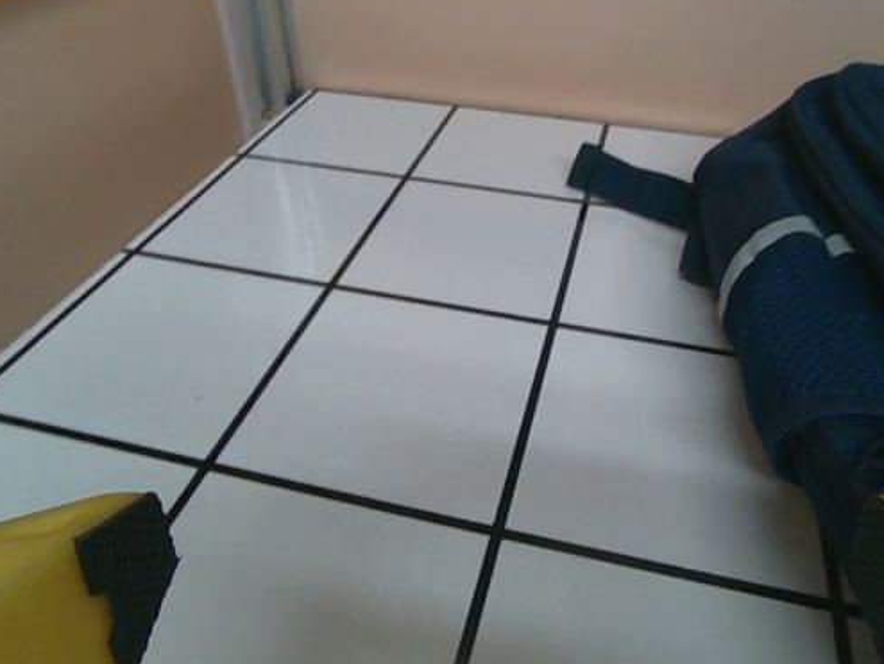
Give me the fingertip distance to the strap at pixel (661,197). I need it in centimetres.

28.6

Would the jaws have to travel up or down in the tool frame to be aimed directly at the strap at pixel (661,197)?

down

